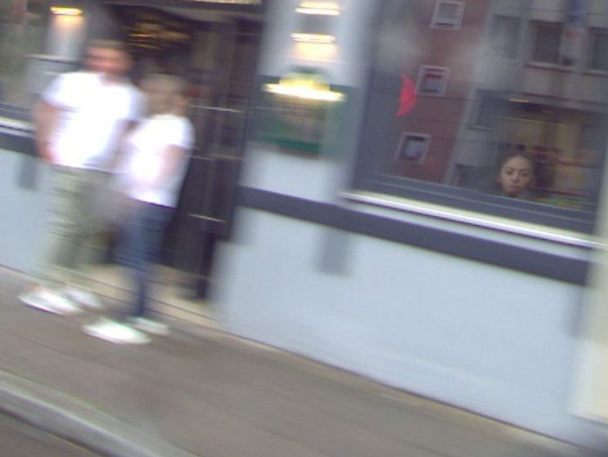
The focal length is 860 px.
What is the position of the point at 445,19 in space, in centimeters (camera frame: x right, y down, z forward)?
(182, -259, 1084)

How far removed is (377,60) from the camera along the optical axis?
5.49 metres

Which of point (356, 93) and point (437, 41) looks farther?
point (437, 41)

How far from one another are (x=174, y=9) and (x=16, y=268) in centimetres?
254

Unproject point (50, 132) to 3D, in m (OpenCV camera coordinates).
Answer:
(-1.77, -0.65, 6.00)

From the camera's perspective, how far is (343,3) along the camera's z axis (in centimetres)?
560

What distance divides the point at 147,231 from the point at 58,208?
2.72ft

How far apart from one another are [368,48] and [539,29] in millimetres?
3498

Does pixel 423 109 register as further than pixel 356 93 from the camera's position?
Yes

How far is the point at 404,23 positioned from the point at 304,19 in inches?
27.0

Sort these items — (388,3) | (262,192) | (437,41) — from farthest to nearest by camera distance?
(437,41) → (262,192) → (388,3)

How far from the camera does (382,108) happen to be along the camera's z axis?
5441 millimetres

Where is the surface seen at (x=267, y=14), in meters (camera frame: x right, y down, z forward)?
(-0.25, -1.40, 5.75)

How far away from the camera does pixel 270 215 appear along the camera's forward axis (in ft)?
19.4

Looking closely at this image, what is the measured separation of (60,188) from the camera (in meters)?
6.00

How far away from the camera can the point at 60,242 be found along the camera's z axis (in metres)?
6.01

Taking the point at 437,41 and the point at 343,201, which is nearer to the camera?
the point at 343,201

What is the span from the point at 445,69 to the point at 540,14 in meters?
2.89

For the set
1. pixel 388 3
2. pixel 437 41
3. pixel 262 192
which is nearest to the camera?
pixel 388 3

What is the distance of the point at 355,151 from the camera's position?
5.46 m

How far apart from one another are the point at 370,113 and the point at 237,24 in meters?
1.48

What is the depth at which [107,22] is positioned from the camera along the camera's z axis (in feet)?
22.6

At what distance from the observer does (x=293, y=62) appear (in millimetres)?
5821
